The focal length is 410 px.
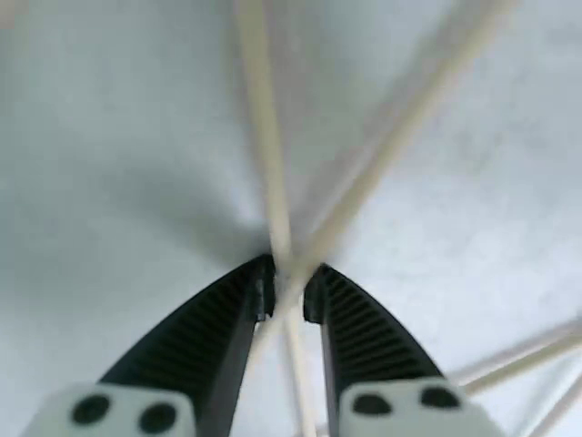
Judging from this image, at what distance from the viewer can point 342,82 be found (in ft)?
0.333

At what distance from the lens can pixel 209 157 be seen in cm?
10.9

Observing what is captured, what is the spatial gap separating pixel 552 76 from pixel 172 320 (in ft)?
0.362

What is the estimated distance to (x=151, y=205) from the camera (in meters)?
0.117

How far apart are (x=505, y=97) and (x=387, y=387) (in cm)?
7.6

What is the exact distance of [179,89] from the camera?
99 mm

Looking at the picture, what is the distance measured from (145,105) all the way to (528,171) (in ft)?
0.343

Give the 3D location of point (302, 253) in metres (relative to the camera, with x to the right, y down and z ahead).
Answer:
(0.000, 0.011, 0.134)

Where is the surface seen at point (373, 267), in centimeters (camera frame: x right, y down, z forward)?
(2.5, 1.6, 13.9)

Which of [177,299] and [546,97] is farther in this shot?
[177,299]

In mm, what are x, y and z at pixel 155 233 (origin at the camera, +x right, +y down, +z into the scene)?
(-44, 4, 123)

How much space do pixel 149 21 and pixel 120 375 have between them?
0.076 meters

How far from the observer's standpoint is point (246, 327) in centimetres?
11.1

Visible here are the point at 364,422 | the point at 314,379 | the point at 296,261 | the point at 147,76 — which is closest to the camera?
the point at 364,422

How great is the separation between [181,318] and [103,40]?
0.066 m

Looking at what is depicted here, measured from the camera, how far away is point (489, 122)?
10.8cm

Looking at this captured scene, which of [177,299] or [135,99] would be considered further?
[177,299]

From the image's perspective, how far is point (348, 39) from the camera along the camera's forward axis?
9.6 centimetres

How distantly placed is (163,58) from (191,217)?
0.044m

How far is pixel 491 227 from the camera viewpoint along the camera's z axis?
0.128 metres

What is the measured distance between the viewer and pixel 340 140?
111 mm

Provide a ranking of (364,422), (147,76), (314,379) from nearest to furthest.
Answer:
(364,422), (147,76), (314,379)
